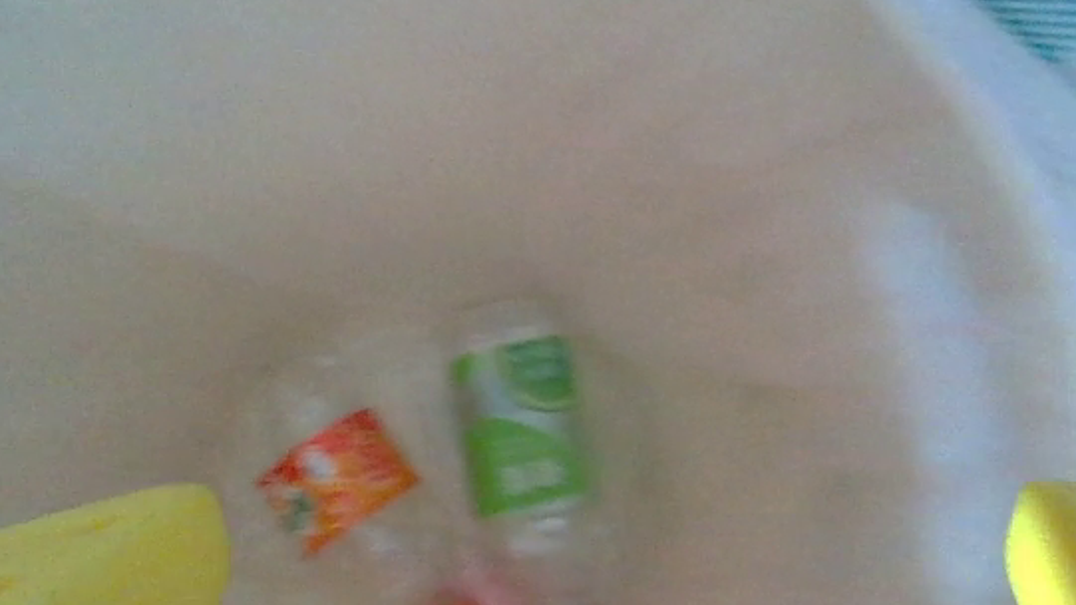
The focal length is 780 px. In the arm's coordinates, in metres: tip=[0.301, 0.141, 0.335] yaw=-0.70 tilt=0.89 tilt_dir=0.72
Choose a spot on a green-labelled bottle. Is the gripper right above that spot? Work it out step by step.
Green-labelled bottle: at (518, 426)
Spot straight below the gripper: (503, 563)
Gap right in the picture ≈ 0.003 m
Gap up in the picture ≈ 0.056 m
Picture right, in the arm's axes = (cos(yaw), sin(yaw)) = (cos(-0.70), sin(-0.70)) = (0.765, -0.644)
Picture up, in the arm's axes = (-sin(yaw), cos(yaw)) = (0.644, 0.765)
Move = gap right · picture right + gap up · picture up = 0.003 · (0.765, -0.644) + 0.056 · (0.644, 0.765) = (0.038, 0.041) m
Goal = tip + move = (0.301, 0.141) + (0.038, 0.041) = (0.339, 0.182) m
Length of the move = √(0.038² + 0.041²) = 0.056 m
Lined up (within 0.02 m)? 0.056 ≥ 0.02, so no
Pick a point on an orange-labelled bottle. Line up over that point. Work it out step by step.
Orange-labelled bottle: at (339, 480)
Spot straight below the gripper: (503, 563)
Gap right in the picture ≈ -0.072 m
Gap up in the picture ≈ 0.032 m
Picture right, in the arm's axes = (cos(yaw), sin(yaw)) = (cos(-0.70), sin(-0.70)) = (0.765, -0.644)
Picture up, in the arm's axes = (-sin(yaw), cos(yaw)) = (0.644, 0.765)
Move = gap right · picture right + gap up · picture up = -0.072 · (0.765, -0.644) + 0.032 · (0.644, 0.765) = (-0.034, 0.071) m
Goal = tip + move = (0.301, 0.141) + (-0.034, 0.071) = (0.267, 0.212) m
Length of the move = √((-0.034)² + 0.071²) = 0.079 m
Already lined up (within 0.02 m)? 0.079 ≥ 0.02, so no
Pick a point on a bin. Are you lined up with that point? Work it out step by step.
Bin: at (579, 50)
Spot straight below the gripper: (503, 563)
Gap right in the picture ≈ 0.005 m
Gap up in the picture ≈ 0.127 m
Picture right, in the arm's axes = (cos(yaw), sin(yaw)) = (cos(-0.70), sin(-0.70)) = (0.765, -0.644)
Picture up, in the arm's axes = (-sin(yaw), cos(yaw)) = (0.644, 0.765)
Move = gap right · picture right + gap up · picture up = 0.005 · (0.765, -0.644) + 0.127 · (0.644, 0.765) = (0.086, 0.094) m
Goal = tip + move = (0.301, 0.141) + (0.086, 0.094) = (0.387, 0.235) m
Length of the move = √(0.086² + 0.094²) = 0.127 m
Lined up (within 0.02 m)? 0.127 ≥ 0.02, so no
